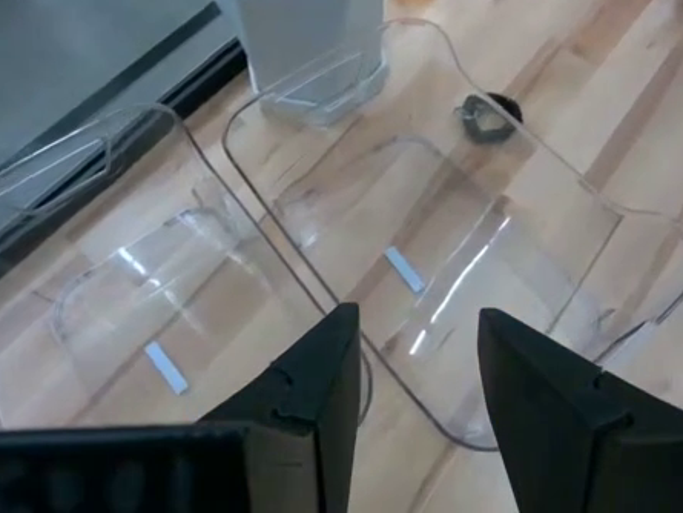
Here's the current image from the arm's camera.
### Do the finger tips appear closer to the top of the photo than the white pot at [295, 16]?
Nope

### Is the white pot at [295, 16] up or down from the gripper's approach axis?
Up

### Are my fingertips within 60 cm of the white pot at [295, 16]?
Yep

